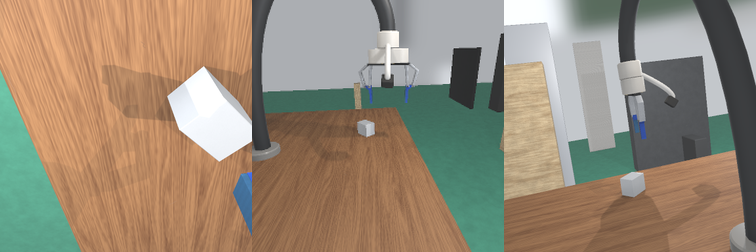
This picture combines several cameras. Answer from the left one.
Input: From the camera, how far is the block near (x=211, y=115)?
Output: It's about 0.198 m away.
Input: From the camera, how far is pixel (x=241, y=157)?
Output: It's about 0.294 m away.
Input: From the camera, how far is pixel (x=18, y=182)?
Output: It's about 1.183 m away.
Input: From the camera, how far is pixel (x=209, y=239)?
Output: It's about 0.395 m away.
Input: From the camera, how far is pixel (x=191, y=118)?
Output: It's about 0.201 m away.
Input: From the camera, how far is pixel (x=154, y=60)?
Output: It's about 0.216 m away.
